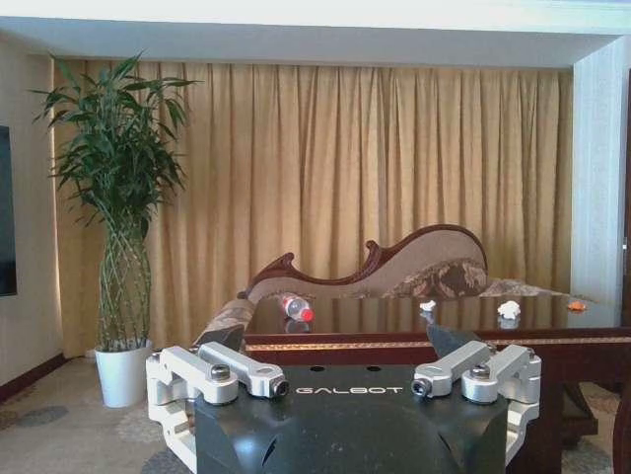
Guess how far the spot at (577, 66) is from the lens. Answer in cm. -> 281.7
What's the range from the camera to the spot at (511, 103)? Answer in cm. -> 325.6
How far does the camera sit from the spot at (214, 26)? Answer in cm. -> 230.7
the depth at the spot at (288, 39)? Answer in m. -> 2.519
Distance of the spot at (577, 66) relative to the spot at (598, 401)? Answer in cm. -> 230.9
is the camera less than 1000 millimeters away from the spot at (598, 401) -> Nope
